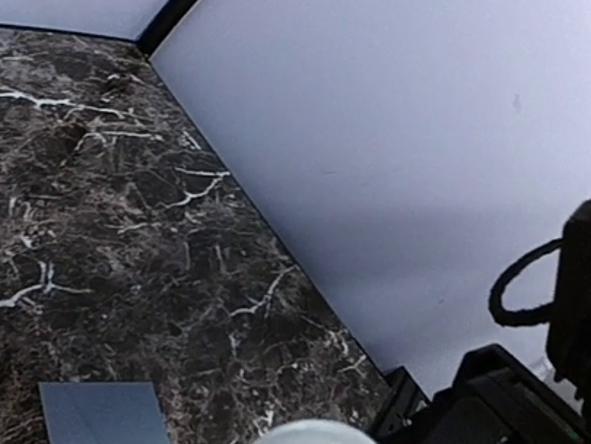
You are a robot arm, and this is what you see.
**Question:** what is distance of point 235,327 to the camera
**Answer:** 55.5 centimeters

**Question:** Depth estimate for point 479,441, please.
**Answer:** 12.4 centimeters

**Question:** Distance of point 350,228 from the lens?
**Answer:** 77.8 centimeters

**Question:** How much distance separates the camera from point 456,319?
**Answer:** 72.8 centimeters

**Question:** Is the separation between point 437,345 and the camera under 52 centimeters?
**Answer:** no

